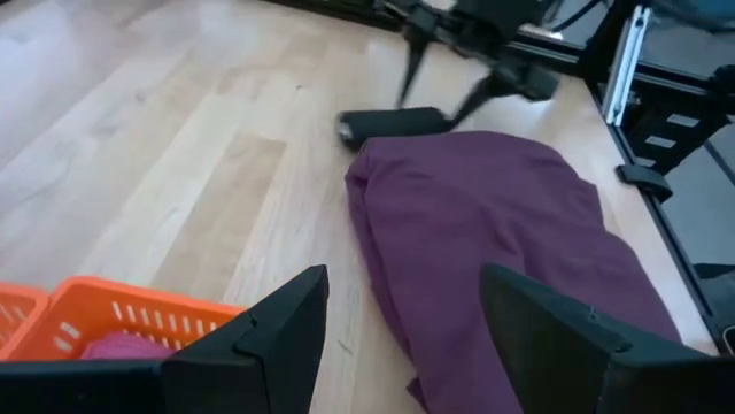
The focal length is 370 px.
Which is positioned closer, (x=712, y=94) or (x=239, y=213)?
(x=239, y=213)

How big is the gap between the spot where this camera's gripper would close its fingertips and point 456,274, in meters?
0.110

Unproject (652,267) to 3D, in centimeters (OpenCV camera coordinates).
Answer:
(25.6, 5.1, 33.3)

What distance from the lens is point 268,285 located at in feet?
0.836

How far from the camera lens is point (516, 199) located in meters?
0.251

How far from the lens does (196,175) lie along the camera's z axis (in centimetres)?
30.4

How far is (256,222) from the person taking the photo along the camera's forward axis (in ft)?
0.938

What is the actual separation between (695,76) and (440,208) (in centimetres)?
62.9

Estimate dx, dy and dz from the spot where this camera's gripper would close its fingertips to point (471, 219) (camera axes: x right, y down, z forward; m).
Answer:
(0.053, -0.014, 0.123)

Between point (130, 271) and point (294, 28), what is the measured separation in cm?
38.0

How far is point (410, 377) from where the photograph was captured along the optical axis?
0.765ft

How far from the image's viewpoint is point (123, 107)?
1.108 ft

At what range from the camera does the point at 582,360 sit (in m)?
0.063

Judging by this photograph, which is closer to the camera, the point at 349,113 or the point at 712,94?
the point at 349,113

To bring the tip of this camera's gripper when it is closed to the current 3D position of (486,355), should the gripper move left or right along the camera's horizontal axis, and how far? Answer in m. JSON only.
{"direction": "right", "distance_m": 0.043}

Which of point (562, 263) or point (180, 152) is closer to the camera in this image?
point (562, 263)

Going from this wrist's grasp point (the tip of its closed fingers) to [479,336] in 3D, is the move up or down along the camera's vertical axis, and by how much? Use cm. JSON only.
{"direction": "down", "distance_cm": 4.0}

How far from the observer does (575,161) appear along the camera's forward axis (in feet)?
1.361

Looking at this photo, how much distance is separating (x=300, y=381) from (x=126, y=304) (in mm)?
148

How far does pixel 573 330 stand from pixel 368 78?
0.421 m

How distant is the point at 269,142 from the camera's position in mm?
344

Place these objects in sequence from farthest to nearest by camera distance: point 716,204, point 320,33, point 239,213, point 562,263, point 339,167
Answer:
1. point 716,204
2. point 320,33
3. point 339,167
4. point 239,213
5. point 562,263

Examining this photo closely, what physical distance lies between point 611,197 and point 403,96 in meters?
0.243

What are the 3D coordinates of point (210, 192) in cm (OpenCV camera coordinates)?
(-12.8, -1.4, 29.6)

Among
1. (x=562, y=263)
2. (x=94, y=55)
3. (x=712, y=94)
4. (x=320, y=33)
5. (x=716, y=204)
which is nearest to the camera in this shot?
(x=562, y=263)

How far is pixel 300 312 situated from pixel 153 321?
149mm

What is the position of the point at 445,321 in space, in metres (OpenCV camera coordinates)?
(0.038, 0.057, 0.191)
